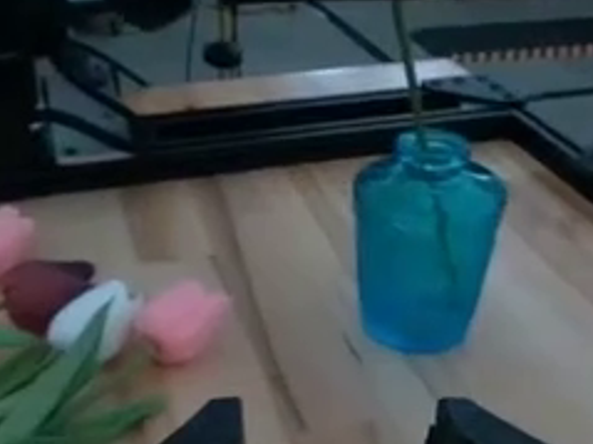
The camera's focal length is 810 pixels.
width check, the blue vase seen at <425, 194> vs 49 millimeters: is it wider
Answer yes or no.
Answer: Yes.
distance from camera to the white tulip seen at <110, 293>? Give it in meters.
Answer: 0.375 meters.
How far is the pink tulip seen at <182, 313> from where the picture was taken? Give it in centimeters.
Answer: 37.7 centimeters.
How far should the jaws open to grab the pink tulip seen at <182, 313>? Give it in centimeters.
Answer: 4.3 centimeters.
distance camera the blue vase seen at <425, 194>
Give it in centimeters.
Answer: 35.9 centimeters.
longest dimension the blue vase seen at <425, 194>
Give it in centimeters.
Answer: 10.4 centimeters.
